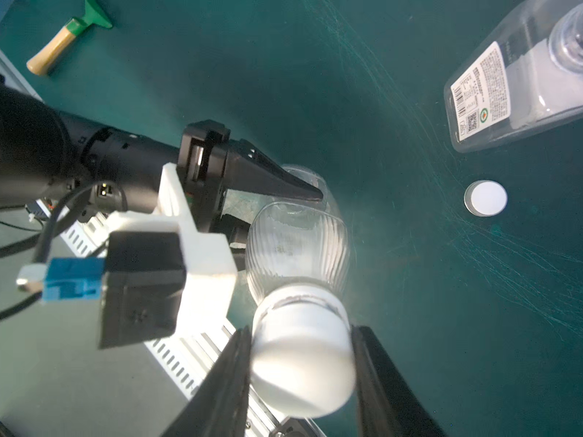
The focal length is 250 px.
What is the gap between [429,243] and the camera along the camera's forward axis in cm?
31.0

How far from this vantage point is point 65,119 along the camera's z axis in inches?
6.11

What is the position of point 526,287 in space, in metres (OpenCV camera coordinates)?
(0.279, 0.076, 0.292)

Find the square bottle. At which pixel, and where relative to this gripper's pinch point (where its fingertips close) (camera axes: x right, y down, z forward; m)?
[533,86], offset (0.165, -0.132, 0.069)

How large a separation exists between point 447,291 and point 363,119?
9.02 inches

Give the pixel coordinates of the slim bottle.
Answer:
(299,245)

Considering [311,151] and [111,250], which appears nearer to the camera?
[111,250]

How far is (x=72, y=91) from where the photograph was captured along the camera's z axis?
40.7 cm

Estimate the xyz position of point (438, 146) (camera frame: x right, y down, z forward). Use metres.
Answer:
(0.184, -0.085, 0.302)

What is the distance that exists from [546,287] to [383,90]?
0.29m

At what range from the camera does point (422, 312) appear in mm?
316

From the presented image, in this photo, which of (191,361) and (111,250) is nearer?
(111,250)

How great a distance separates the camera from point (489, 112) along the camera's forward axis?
21.4 cm

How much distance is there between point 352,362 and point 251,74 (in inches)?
14.19

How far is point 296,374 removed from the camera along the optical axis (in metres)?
0.09

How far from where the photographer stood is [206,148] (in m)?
0.15

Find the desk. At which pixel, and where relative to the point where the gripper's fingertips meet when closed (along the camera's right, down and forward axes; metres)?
[360, 94], offset (0.086, -0.200, 0.219)

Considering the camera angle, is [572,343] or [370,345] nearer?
[370,345]

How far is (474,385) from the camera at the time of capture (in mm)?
309

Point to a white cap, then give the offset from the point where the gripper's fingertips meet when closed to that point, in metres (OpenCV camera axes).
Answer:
[303,363], offset (-0.002, 0.001, -0.010)

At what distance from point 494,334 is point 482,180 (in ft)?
0.57
